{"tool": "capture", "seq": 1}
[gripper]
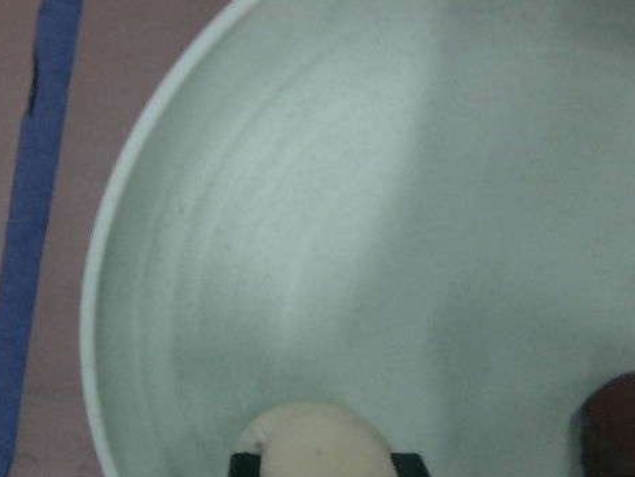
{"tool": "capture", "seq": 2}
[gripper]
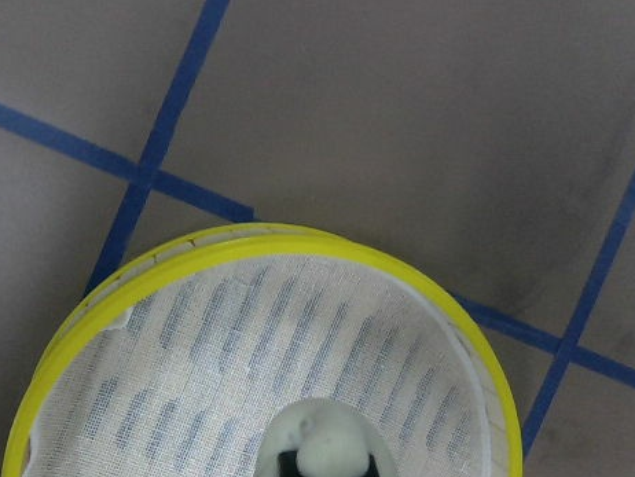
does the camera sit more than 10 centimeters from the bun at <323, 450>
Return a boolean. true
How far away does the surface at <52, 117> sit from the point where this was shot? Looking through the camera, the surface at <52, 117> is about 28.4 centimeters away.
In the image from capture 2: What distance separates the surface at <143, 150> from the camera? Seen from the camera, the surface at <143, 150> lies at a depth of 29.5 centimeters.
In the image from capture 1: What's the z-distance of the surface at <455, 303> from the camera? Along the camera's viewing axis, the surface at <455, 303> is 16.1 centimeters out.
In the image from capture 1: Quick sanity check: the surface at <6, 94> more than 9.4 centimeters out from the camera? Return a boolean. true
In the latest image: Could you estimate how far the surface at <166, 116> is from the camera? The distance between the lens and the surface at <166, 116> is 29.7 centimeters.
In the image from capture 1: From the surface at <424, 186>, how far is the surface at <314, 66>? Measured in 3D, the distance from the surface at <424, 186> to the surface at <314, 66> is 3.9 centimeters.
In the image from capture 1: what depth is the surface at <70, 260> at Seen from the camera, the surface at <70, 260> lies at a depth of 16.1 centimeters.
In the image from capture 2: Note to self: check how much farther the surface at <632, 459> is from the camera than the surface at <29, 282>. From the viewpoint, the surface at <632, 459> is farther than the surface at <29, 282> by approximately 8.8 centimeters.
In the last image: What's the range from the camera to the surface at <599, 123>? The surface at <599, 123> has a depth from the camera of 35.1 centimeters.
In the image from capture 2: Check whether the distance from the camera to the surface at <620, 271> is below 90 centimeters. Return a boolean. true
